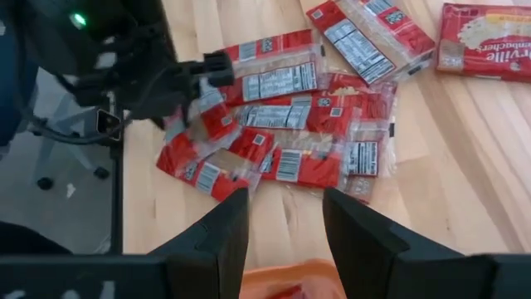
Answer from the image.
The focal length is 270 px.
- how much to move the arm left or right and up or down so it lines up with the packet near (484, 50)
(A) right: 10.2 in; up: 2.3 in
(B) right: 10.2 in; down: 2.3 in
(C) left: 10.2 in; down: 2.3 in
(D) left: 10.2 in; up: 2.3 in
- (A)
- Tell me the up/down offset of the nutrition label near (288, 80) relative to the end effector's line of sight in the wrist image. In inches, please.
- up: 0.7 in
- How far do the fingertips need to slide left or right to match up with the barcode near (292, 156)?
(A) right: 1.0 in
(B) left: 1.0 in
- (A)
- Teleop check — nudging the hand 5 in forward, would it still be short of the barcode near (292, 156)?
(A) Yes
(B) No
- (A)
